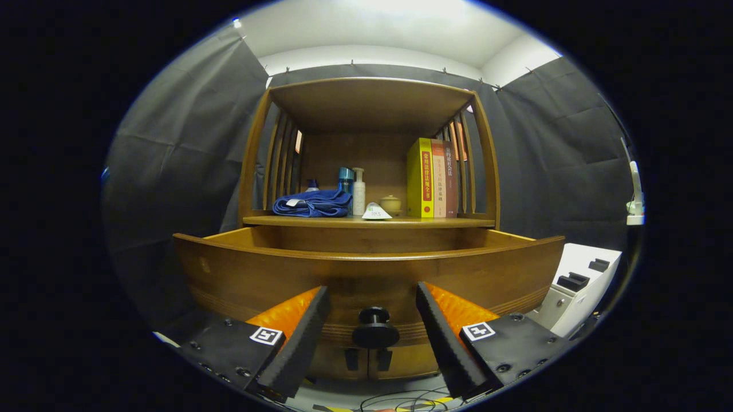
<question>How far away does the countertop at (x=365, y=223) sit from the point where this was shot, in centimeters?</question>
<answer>Around 33.8 centimetres.</answer>
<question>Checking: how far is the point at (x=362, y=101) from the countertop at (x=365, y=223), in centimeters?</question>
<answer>The distance is about 43.1 centimetres.</answer>
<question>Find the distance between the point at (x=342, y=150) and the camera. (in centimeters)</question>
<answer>It's roughly 71.2 centimetres from the lens.</answer>
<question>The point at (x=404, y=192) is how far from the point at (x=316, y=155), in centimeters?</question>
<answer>Around 39.3 centimetres, point to point.</answer>
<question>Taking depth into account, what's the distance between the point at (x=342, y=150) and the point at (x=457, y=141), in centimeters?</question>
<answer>Best guess: 44.2 centimetres.</answer>
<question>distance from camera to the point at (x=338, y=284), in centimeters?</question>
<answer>Estimated at 14.9 centimetres.</answer>
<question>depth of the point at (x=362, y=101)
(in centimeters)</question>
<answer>47.2 centimetres or so.</answer>
